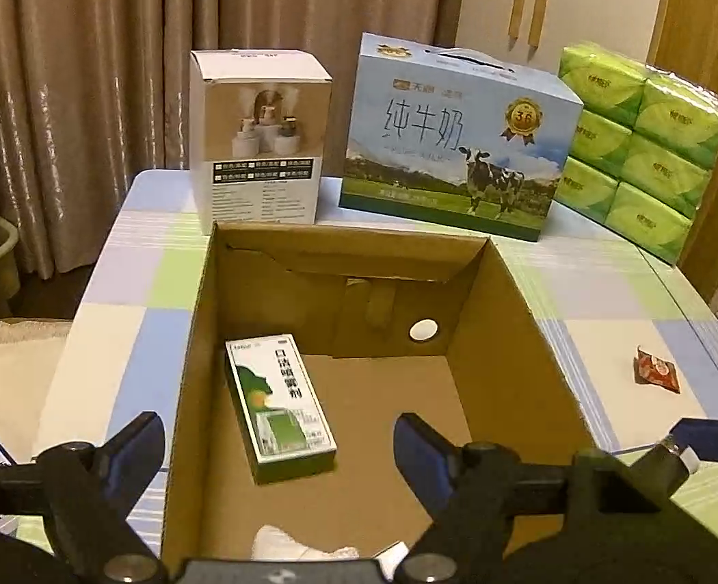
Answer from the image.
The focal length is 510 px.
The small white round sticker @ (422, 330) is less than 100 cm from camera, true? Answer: yes
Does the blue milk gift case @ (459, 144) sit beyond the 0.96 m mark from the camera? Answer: no
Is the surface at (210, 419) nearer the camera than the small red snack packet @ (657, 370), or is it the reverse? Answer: the surface at (210, 419)
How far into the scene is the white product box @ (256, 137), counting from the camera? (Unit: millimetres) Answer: approx. 498 mm
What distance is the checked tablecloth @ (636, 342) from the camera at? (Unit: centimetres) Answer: approx. 53.3 cm
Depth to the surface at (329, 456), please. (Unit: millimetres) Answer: approx. 341 mm
